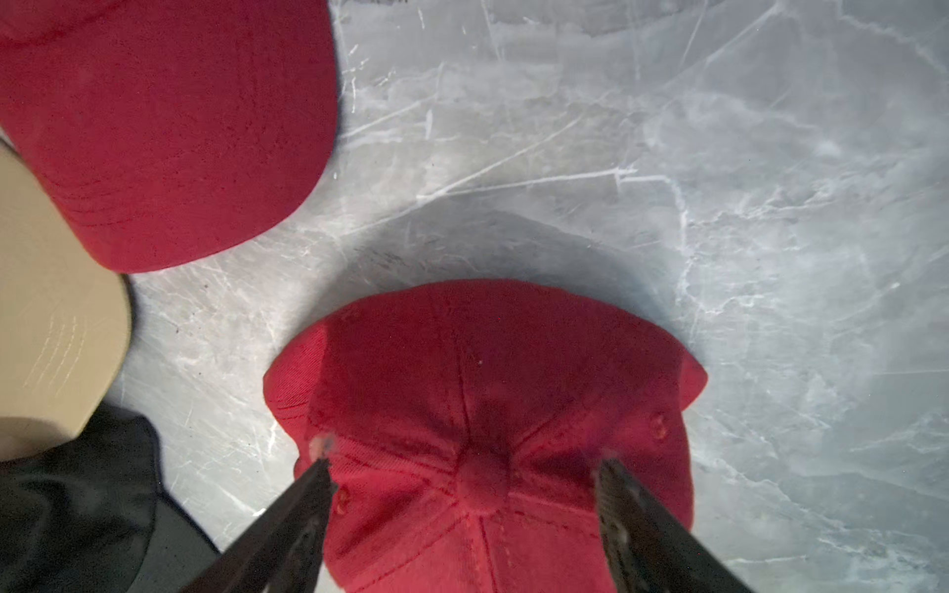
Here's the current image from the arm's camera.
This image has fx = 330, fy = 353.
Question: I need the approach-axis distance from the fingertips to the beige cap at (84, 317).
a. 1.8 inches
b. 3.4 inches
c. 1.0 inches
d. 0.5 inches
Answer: b. 3.4 inches

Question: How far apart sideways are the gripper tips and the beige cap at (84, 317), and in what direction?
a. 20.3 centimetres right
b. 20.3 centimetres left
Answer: b. 20.3 centimetres left

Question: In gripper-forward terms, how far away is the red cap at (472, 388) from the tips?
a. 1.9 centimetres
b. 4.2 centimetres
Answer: a. 1.9 centimetres

